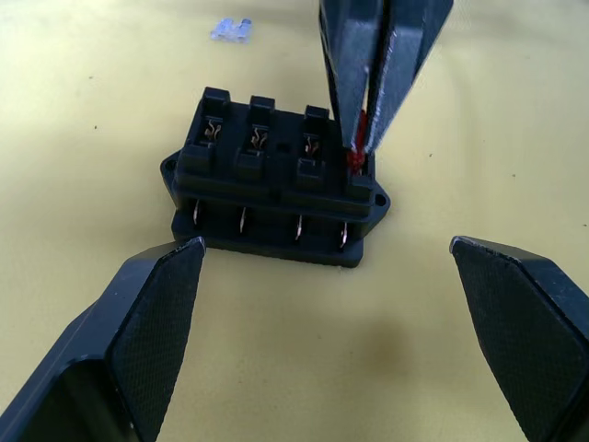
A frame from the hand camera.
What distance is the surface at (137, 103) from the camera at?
Its depth is about 16.3 cm.
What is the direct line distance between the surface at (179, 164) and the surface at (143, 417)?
That's roughly 7.1 cm.
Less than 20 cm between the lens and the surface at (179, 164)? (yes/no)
Yes
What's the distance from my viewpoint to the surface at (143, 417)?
Estimated at 6.4 cm.
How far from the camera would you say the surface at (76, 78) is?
17.0 cm or so.
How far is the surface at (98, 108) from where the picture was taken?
Close to 16.1 cm.
